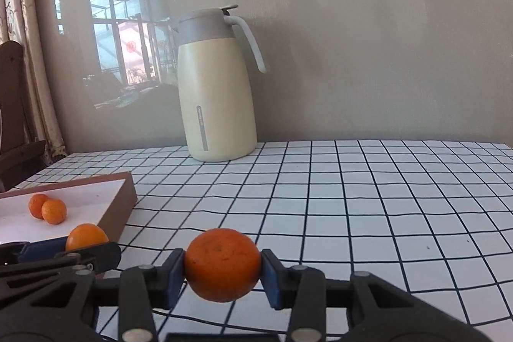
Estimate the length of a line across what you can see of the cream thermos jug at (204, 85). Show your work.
Actual span ≈ 12.5 cm
Opposite edges: (178, 89), (249, 80)
Span in the image = √((249 - 178)² + (89 - 80)²) = 72 px
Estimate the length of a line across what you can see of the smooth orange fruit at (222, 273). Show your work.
Actual span ≈ 3.5 cm
Opposite edges: (222, 228), (222, 302)
Span in the image = 302 - 228 = 74 px
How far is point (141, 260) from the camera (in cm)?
28.1
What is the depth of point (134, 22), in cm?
57.9
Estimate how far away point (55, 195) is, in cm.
40.4
